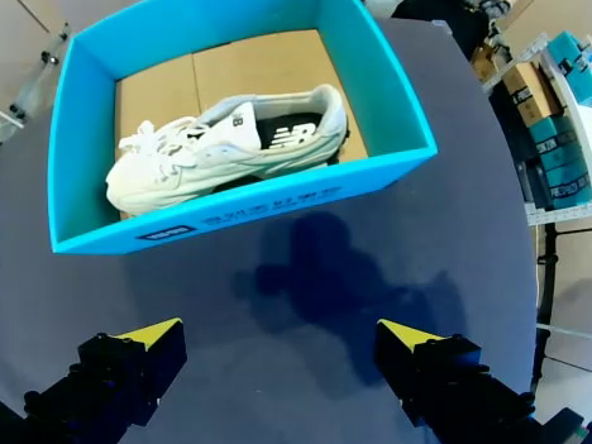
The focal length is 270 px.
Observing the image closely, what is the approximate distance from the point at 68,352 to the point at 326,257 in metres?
0.455

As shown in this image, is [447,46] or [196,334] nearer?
[196,334]

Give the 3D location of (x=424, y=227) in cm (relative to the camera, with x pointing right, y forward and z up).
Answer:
(18.1, 34.5, -0.6)

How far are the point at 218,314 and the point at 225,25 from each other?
1.360 feet

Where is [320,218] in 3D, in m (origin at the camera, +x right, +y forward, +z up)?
(0.031, 0.336, 0.005)

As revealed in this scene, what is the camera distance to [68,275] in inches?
11.81

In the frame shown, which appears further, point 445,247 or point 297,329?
point 445,247

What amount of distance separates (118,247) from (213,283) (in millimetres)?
127

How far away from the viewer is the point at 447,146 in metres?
0.364

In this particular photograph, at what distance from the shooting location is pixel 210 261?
12.59 inches

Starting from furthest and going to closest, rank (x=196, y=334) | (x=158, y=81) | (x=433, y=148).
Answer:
(x=158, y=81) → (x=196, y=334) → (x=433, y=148)

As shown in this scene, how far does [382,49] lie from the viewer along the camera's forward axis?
0.224 m

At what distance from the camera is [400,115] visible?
0.791 feet

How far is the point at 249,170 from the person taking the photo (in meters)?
0.252

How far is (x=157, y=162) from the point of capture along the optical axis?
0.786 feet

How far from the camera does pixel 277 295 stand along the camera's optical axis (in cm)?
32.2

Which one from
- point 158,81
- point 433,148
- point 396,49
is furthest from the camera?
point 396,49

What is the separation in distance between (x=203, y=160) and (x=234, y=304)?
184mm

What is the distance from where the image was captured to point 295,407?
306mm

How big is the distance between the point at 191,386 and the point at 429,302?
356mm

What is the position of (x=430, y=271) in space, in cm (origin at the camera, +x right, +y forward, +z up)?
(19.2, 34.0, -6.9)

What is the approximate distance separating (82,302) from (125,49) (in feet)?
1.288
